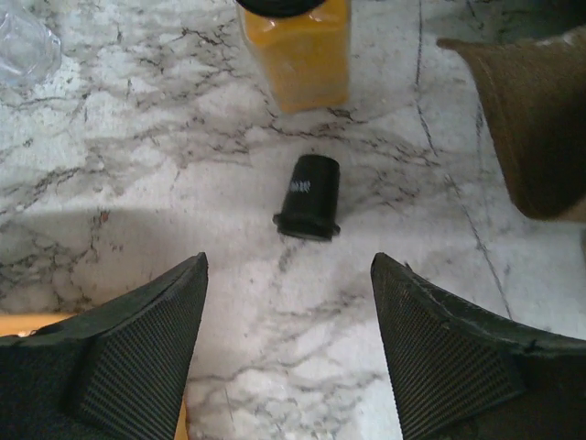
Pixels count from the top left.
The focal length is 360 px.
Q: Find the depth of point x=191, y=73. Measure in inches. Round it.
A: 9 in
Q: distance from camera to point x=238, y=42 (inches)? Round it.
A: 9 in
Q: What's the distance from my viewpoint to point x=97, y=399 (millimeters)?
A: 69 mm
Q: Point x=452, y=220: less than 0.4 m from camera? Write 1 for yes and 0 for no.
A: 1
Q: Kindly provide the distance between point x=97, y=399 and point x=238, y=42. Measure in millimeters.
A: 213 mm
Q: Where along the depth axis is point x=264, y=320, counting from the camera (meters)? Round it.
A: 0.21 m
